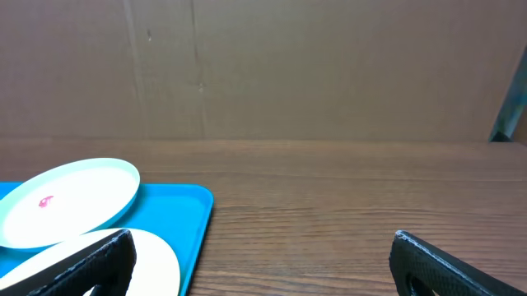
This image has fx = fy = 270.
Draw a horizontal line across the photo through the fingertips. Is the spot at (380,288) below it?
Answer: yes
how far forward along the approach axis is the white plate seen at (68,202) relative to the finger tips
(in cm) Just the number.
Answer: 25.6
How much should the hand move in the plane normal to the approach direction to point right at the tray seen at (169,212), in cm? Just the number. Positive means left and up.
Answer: [13.6, -17.9]
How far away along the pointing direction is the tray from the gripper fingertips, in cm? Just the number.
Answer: 24.3
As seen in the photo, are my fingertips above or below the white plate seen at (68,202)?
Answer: below
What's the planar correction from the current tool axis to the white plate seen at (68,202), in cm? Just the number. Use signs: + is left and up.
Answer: [29.4, -17.3]
